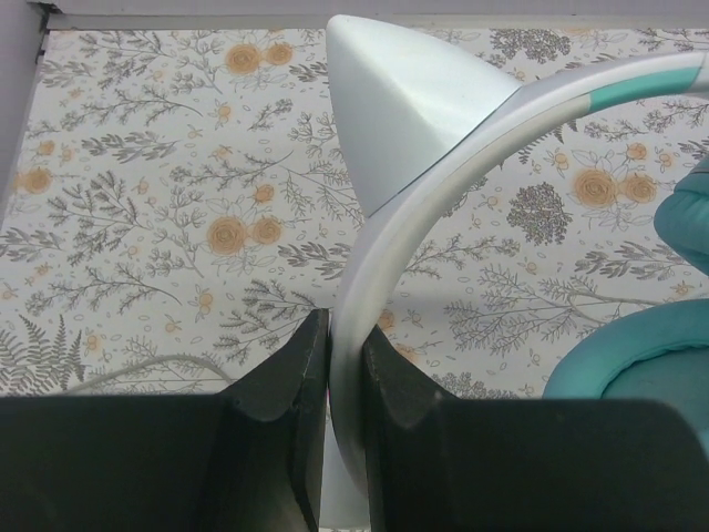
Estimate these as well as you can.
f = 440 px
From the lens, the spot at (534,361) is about thirty-eight centimetres away.
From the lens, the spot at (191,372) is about forty centimetres away.
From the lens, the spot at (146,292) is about forty-two centimetres away.
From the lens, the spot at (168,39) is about forty-nine centimetres away.
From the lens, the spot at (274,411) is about seven centimetres away.
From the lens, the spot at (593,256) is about forty centimetres away.
